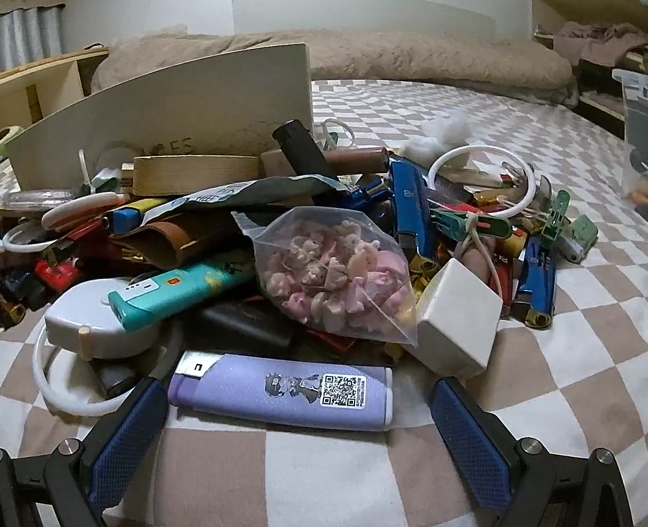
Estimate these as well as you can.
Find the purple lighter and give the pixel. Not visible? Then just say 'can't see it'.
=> (283, 390)
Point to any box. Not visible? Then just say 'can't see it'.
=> (177, 120)
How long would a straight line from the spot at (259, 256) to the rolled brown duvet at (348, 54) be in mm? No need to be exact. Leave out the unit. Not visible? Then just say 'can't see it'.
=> 1006
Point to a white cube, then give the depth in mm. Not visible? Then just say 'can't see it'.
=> (459, 319), 100 mm
